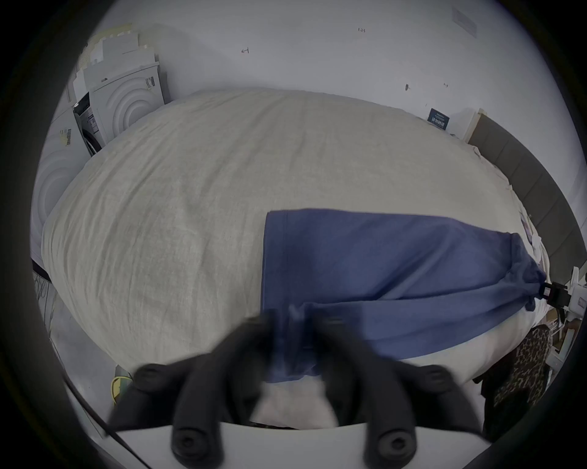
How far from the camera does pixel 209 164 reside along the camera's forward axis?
240 millimetres

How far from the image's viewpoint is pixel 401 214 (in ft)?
0.635

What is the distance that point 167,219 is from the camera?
17.8 centimetres

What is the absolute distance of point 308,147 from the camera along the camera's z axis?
0.914ft

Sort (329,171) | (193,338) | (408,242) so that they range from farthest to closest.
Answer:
(329,171) > (408,242) > (193,338)

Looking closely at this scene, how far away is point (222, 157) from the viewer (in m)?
0.252

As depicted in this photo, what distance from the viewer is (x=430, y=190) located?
0.252m

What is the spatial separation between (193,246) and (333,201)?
170 mm

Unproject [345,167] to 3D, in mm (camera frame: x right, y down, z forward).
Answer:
(82, -108, 254)

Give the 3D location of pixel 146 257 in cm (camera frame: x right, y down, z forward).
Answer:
(-16.6, 2.6, 14.7)

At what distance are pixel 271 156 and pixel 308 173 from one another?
0.232ft

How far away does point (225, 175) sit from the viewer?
22.6 cm

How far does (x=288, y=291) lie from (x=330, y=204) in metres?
0.116

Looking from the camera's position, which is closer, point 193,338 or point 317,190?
point 193,338

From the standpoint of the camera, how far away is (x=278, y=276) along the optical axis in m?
0.155

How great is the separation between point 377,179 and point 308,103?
17.43 inches

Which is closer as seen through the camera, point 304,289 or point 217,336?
point 217,336

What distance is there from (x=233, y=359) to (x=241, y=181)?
0.209 m

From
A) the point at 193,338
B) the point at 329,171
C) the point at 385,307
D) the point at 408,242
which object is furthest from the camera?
the point at 329,171

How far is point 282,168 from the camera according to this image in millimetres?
241

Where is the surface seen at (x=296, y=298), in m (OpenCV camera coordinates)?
(0.002, 0.055, 0.145)

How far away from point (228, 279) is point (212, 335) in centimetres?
5.2

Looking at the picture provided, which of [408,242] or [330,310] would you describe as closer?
[330,310]
